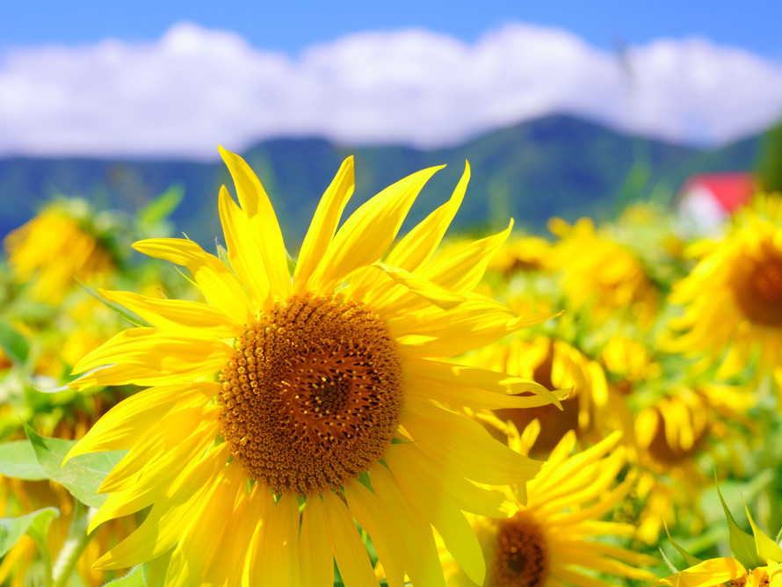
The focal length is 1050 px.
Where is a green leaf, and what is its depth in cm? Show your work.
Pixel: (76, 467)
Endpoints: (25, 431), (101, 482)
Span in the image = sqrt((101 - 25)^2 + (482 - 431)^2) = 92 px
True span: about 4.7 cm
Depth = focal length * true span / span in the image = 1050 * 4.7 / 92 = 53.6 cm
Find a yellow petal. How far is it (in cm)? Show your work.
Pixel: (473, 385)
Endpoints: (404, 373), (558, 400)
Span in the image = sqrt((558 - 404)^2 + (400 - 373)^2) = 156 px
True span: about 8.2 cm
Depth = focal length * true span / span in the image = 1050 * 8.2 / 156 = 55.2 cm
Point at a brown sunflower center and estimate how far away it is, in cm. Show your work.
Pixel: (312, 394)
Endpoints: (269, 486), (353, 303)
Span in the image = sqrt((353 - 269)^2 + (486 - 303)^2) = 201 px
True span: about 10.5 cm
Depth = focal length * true span / span in the image = 1050 * 10.5 / 201 = 54.9 cm
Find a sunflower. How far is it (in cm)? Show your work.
Pixel: (669, 432)
Endpoints: (647, 341), (693, 530)
Span in the image = sqrt((693 - 647)^2 + (530 - 341)^2) = 195 px
True span: about 16.6 cm
Depth = focal length * true span / span in the image = 1050 * 16.6 / 195 = 89.4 cm
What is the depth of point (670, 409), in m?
0.889
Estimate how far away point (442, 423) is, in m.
0.557
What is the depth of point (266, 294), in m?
0.544
